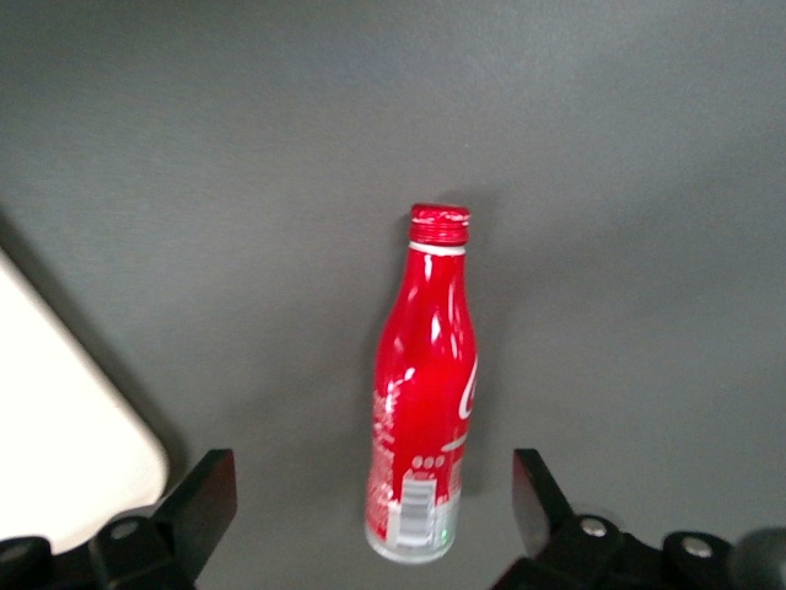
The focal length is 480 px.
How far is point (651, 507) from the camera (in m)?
0.300
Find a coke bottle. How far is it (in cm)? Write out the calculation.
Position in the image: (426, 355)
Edges: (375, 379), (474, 388)
Apparent size = √((474 − 375)² + (388 − 379)²) = 99 px
Real size ≈ 4.8 cm
Distance = focal length × real size ÷ apparent size = 480 × 4.8 ÷ 99 = 23.3 cm
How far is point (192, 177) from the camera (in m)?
0.239
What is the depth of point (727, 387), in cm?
27.9
